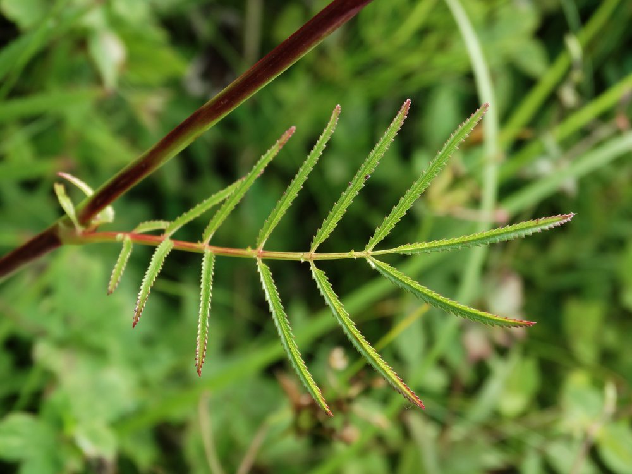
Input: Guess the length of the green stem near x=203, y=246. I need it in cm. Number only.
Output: 7.7
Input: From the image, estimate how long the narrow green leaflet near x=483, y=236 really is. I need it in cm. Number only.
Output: 4.4
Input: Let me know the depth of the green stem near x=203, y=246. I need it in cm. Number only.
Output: 22.8
